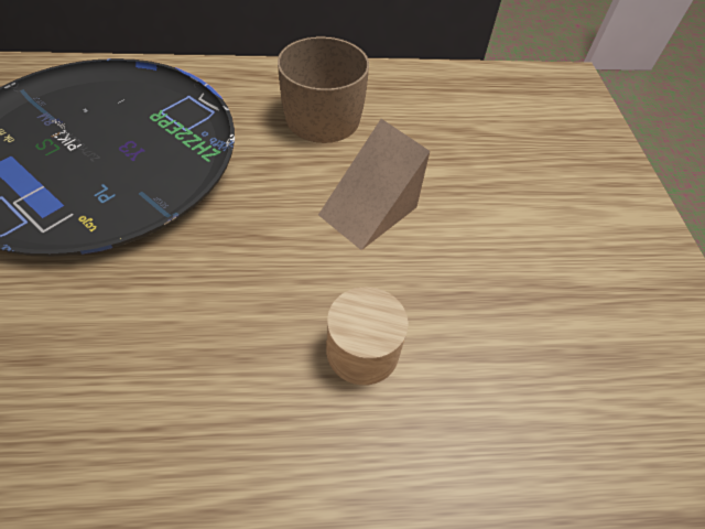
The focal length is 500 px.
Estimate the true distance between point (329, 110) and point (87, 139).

7in

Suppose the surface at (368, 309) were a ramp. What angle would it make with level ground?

0°

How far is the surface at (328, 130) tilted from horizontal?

83°

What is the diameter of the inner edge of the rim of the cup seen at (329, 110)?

3in

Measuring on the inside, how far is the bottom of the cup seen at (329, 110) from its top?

2in

